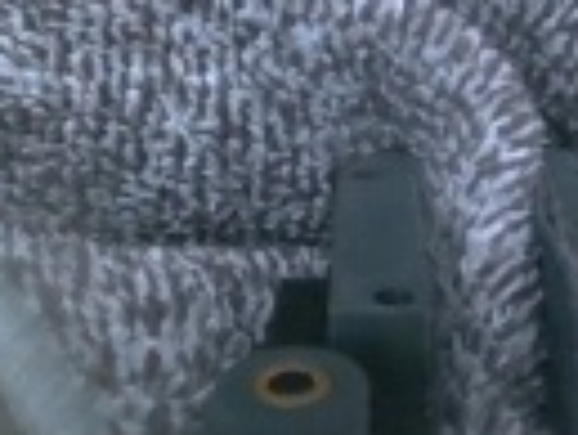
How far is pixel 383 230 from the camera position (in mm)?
76

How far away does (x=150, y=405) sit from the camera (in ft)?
0.266

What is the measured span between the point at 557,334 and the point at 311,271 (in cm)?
2.3

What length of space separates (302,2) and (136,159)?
0.020m

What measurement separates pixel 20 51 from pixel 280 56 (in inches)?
0.89

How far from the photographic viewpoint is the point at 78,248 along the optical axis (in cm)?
8.7

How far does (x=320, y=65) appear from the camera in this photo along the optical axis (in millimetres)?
86

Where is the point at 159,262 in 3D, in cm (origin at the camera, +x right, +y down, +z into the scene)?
(-1.1, 0.4, 8.6)

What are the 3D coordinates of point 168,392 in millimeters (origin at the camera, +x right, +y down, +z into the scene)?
(-10, 14, 81)

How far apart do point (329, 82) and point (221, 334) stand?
0.024m

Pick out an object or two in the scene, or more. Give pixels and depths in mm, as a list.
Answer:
- fabric (176, 105): 86 mm

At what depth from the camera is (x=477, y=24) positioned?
0.088m

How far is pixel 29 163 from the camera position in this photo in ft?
0.287

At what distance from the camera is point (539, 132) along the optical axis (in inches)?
3.23

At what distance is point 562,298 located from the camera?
0.238ft
